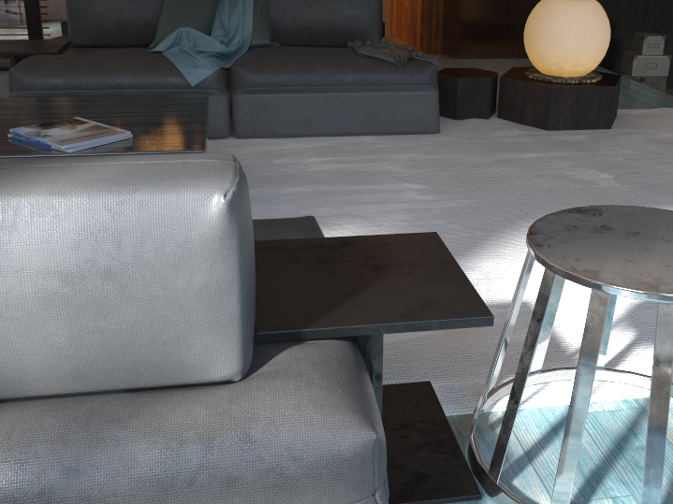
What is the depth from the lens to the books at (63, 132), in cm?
278.9
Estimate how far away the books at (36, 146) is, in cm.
278.5
